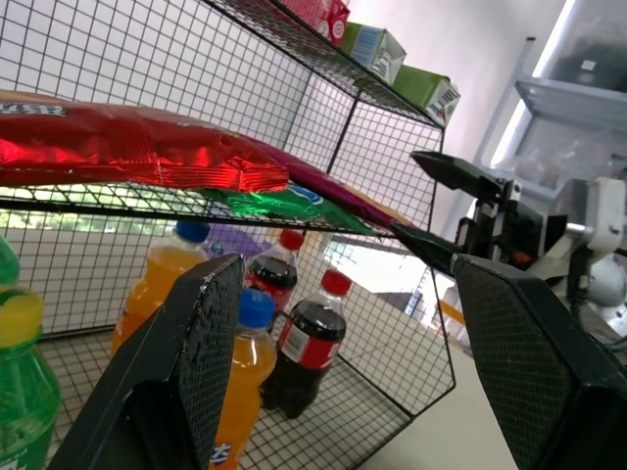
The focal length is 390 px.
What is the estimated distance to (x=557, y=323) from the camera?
0.065 m

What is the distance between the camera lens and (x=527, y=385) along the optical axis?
0.069 meters

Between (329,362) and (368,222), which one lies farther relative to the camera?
(329,362)

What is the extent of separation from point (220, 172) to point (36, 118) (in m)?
0.067

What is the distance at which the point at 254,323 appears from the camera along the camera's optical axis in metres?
0.244

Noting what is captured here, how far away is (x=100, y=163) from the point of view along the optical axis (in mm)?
135

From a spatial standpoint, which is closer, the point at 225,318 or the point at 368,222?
the point at 225,318

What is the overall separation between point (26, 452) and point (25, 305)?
0.072 metres

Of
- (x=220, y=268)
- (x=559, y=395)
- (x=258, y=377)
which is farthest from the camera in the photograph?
(x=258, y=377)

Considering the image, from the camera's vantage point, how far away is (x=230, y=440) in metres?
0.260

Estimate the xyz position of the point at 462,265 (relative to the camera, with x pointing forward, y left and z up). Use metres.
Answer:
(0.099, -0.038, -0.007)

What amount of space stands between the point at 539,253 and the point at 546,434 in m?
0.205

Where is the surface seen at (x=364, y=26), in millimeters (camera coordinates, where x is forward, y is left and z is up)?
(353, -47, 196)

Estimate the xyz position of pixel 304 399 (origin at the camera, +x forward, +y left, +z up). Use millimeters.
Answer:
(379, 10, -158)

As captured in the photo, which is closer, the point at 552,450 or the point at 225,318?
the point at 552,450

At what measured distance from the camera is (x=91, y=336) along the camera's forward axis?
377 mm

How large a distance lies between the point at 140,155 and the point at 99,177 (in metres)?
0.019

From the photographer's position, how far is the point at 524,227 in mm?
249

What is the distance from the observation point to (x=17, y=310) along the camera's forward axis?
6.57 inches

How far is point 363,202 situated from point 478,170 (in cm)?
8.9

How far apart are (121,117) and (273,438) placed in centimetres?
30.9

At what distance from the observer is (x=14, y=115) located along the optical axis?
0.424ft

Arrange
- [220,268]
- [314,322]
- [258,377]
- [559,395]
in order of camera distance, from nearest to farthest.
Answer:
[559,395] < [220,268] < [258,377] < [314,322]
